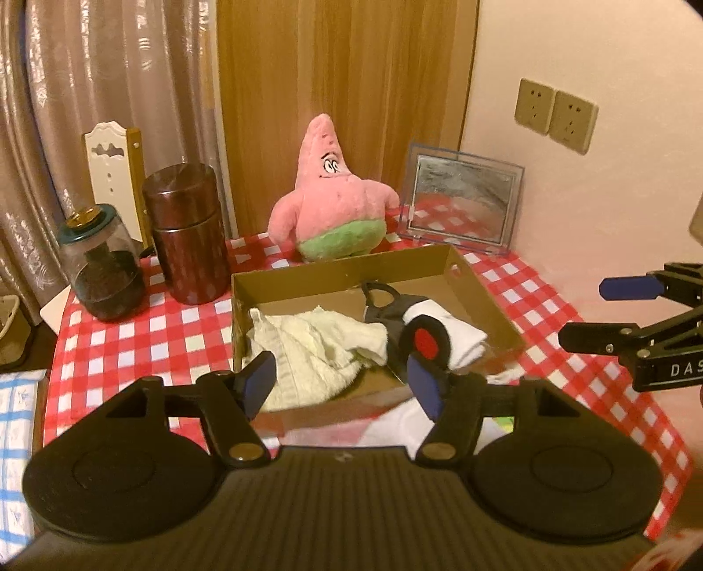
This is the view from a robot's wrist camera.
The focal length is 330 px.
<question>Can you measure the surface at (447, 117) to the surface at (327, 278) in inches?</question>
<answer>17.5</answer>
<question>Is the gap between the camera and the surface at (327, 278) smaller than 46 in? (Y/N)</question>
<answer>Y</answer>
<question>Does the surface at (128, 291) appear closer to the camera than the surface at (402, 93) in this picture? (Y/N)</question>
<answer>Y</answer>
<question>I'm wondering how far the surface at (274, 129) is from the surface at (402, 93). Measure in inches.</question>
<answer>9.9</answer>
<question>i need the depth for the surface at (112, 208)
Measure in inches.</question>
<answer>15.3</answer>
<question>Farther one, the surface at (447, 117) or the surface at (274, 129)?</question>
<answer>surface at (447, 117)</answer>
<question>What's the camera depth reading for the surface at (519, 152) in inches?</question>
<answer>21.1</answer>
